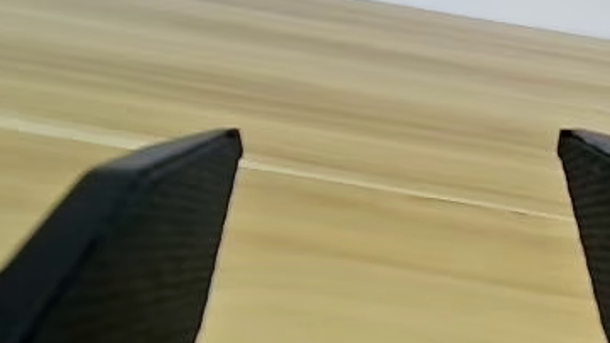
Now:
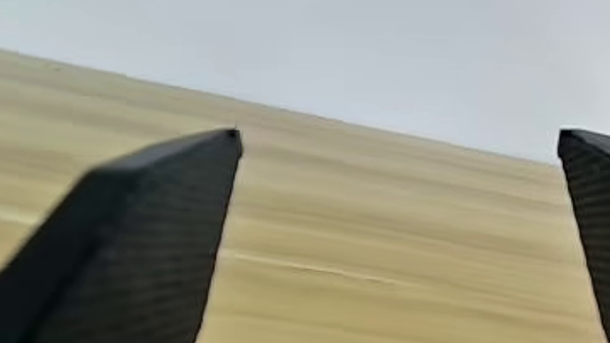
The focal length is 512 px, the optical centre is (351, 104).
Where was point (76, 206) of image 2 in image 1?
on the gripper
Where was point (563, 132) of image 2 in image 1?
on the gripper
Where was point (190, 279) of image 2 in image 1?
on the gripper
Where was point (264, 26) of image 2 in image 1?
out of view
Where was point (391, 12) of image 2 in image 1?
out of view
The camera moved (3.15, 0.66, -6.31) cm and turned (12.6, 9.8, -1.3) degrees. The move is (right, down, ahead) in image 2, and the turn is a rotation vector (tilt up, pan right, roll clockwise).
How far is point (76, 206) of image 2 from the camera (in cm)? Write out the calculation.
In image 1: it moves with the camera, so can't triangulate
Depth: about 6.3 cm
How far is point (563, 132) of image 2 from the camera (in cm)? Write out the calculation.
In image 1: it moves with the camera, so can't triangulate
Depth: about 9.7 cm
